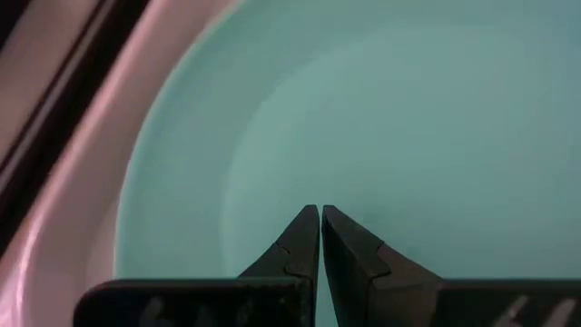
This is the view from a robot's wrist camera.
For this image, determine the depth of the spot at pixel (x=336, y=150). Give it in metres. about 0.138 metres
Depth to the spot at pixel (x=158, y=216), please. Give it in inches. about 5.8 inches
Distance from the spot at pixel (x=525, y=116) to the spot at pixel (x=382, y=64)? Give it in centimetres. about 6.2 centimetres
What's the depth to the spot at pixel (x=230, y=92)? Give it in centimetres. about 15.4 centimetres
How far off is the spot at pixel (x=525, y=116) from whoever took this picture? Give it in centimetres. about 11.5 centimetres
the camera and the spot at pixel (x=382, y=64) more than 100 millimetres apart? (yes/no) yes
